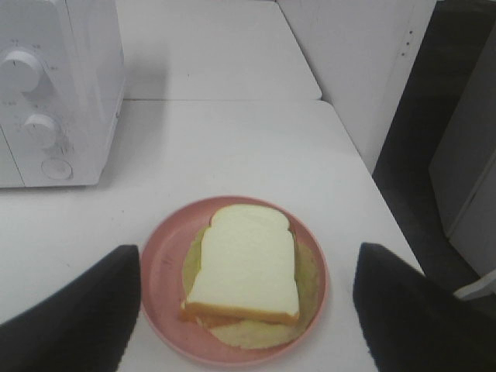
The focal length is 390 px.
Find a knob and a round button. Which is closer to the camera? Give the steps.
Knob: at (21, 70), depth ≈ 39.2 cm
Round button: at (57, 170), depth ≈ 49.5 cm
Compare the depths: 39.2 < 49.5
Answer: knob
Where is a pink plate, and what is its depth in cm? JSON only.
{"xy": [163, 257], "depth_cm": 44.9}
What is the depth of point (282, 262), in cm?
40.1
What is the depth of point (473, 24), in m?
2.622
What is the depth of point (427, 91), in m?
2.415
